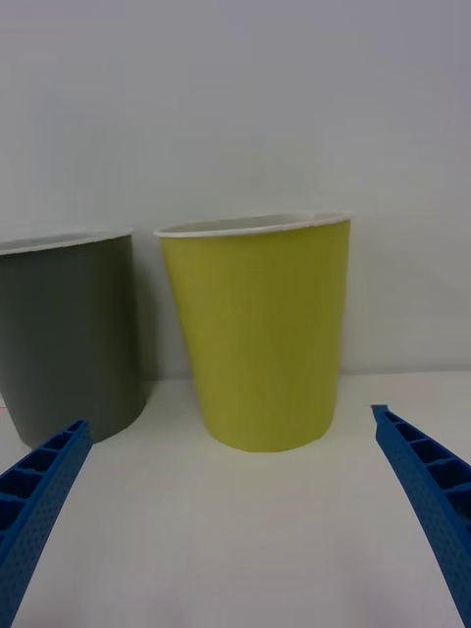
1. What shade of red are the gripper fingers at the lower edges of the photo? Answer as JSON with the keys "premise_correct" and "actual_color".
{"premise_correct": false, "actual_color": "blue"}
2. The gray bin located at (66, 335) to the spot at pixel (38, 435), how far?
0.133m
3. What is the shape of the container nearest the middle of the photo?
It is a round, cup-like shape that narrows toward the bottom.
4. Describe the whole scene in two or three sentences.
Two cup-like containers with pale rims, one dark gray and one yellow-green, stand on a white surface in front of a plain, pale wall. The dark gray one is cut off by the left edge of the photo. Two blue gripper fingers reach in from the lower left and lower right.
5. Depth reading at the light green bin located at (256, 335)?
0.350m
